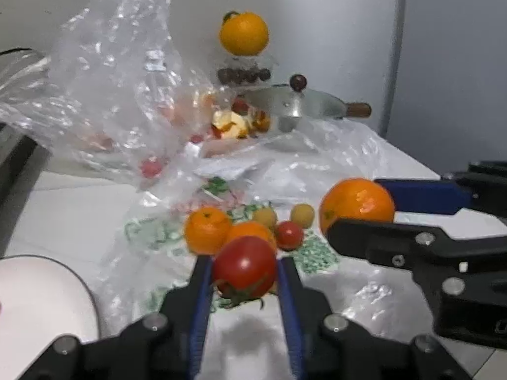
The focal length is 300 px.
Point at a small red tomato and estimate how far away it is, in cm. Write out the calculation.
Pixel: (289, 233)
Opposite edges: (287, 220), (291, 250)
Size in the image = √((291 − 287)² + (250 − 220)²) = 30 px
Physical size ≈ 2.8 cm
Distance = focal length × physical size / size in the image = 300 × 2.8 / 30 = 28.0 cm
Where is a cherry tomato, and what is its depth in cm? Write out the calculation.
Pixel: (245, 264)
Opposite edges: (235, 238), (252, 299)
Size in the image = √((252 − 235)² + (299 − 238)²) = 63 px
Physical size ≈ 2.5 cm
Distance = focal length × physical size / size in the image = 300 × 2.5 / 63 = 11.9 cm
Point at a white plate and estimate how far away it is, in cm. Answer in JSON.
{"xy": [43, 298], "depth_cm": 20.1}
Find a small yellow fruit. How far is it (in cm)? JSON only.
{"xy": [303, 213], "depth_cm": 30.2}
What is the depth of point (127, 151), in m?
0.362
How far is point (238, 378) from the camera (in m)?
0.173
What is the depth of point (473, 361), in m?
0.162
